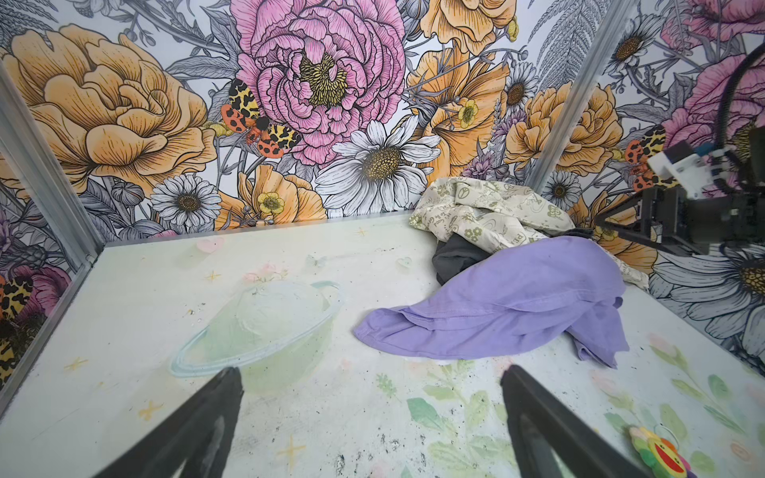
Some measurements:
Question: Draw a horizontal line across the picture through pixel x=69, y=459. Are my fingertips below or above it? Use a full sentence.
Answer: In the picture, the fingertips are above pixel x=69, y=459.

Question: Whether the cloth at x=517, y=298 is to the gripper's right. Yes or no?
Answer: Yes

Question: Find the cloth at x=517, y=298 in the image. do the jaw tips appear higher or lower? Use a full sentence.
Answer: In the image, the jaw tips appear lower than the cloth at x=517, y=298.

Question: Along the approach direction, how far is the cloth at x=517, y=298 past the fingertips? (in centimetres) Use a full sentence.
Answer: For the fingertips to be even with the cloth at x=517, y=298, the arm must advance 29.9 cm.

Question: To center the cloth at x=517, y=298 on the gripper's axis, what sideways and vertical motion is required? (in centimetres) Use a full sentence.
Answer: The alignment correction needed for the cloth at x=517, y=298 in the end effector's frame is 25.1 cm right and 21.5 cm down.

